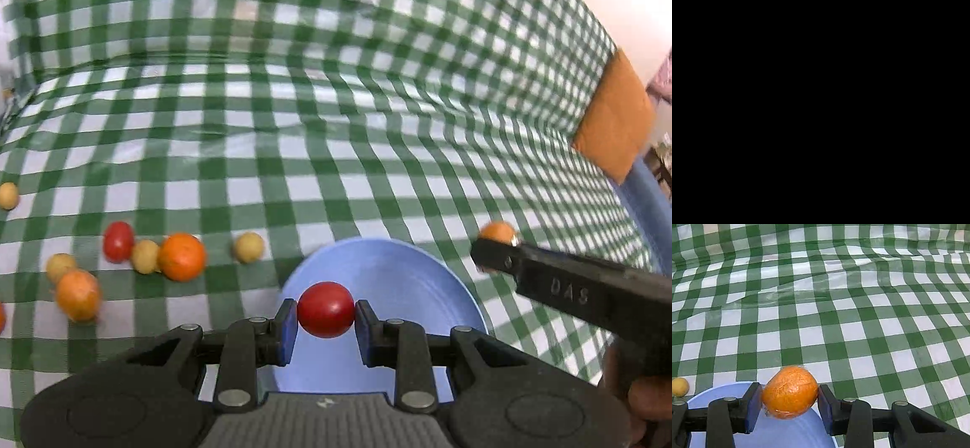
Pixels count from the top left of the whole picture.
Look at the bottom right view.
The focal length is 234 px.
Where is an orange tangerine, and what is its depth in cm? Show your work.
Position in the image: (790, 393)
Edge pixels: (768, 414), (811, 374)
Size in pixels = sqrt((811 - 768)^2 + (414 - 374)^2) = 59 px
Physical size: about 3.6 cm
Depth = focal length * physical size / size in pixels = 234 * 3.6 / 59 = 14.3 cm
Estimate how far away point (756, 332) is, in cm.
35.1
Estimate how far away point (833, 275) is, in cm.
41.0
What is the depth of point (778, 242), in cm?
49.1
